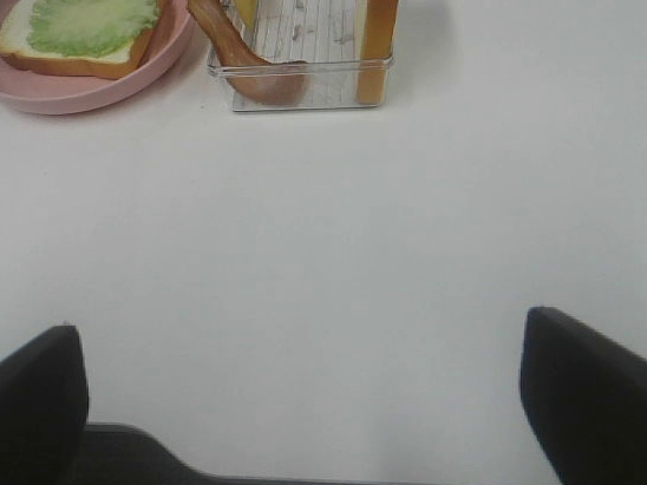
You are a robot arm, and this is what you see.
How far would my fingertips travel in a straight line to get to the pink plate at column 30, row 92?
44.2 centimeters.

